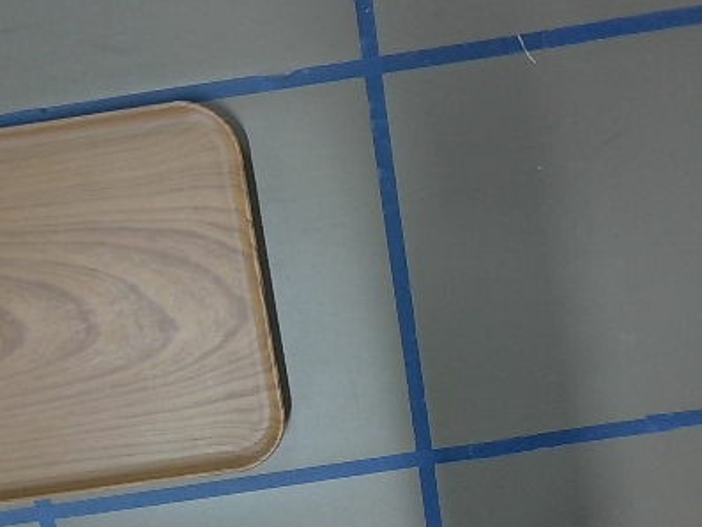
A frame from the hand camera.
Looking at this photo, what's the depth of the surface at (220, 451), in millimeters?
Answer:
I'd say 505 mm.
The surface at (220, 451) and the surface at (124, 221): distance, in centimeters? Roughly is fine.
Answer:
roughly 15 cm
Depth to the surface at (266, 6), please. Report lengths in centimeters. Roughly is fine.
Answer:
Somewhere near 47 cm.
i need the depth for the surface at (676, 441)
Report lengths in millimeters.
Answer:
511 mm.
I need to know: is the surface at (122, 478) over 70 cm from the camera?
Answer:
Nope.
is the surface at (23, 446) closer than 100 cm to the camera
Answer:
Yep.
